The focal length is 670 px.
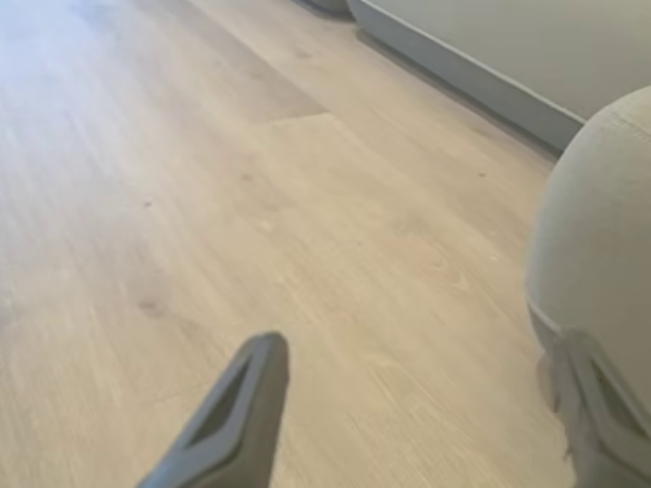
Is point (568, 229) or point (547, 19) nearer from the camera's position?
point (568, 229)

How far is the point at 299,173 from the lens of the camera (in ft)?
3.872

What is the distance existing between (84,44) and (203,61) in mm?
283

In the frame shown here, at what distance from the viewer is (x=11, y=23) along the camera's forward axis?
177.1 cm

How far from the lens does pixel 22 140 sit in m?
1.255

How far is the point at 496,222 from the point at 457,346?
31.0 cm

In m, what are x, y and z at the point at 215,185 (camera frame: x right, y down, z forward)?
(-0.175, -0.094, 1.141)

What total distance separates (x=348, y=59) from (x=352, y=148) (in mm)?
476

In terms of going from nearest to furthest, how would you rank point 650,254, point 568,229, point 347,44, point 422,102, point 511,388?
point 650,254 < point 568,229 < point 511,388 < point 422,102 < point 347,44

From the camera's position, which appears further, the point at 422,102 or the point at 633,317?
the point at 422,102

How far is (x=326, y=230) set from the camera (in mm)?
1032

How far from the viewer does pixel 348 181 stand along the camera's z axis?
115.8 cm

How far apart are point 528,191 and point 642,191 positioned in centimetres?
60.8

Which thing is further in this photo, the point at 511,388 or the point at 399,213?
the point at 399,213

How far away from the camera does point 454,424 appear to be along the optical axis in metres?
0.712

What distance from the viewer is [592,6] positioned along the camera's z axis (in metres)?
1.062

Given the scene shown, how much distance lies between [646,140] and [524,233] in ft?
1.598

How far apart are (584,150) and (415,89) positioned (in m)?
0.954

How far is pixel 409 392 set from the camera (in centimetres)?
75.1

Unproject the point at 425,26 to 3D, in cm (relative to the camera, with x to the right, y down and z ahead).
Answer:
(22.1, -48.1, 148.5)

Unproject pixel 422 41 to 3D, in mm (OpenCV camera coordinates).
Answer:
(219, -456, 1512)

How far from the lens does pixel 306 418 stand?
28.50 inches

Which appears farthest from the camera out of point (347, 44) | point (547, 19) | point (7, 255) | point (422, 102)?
point (347, 44)
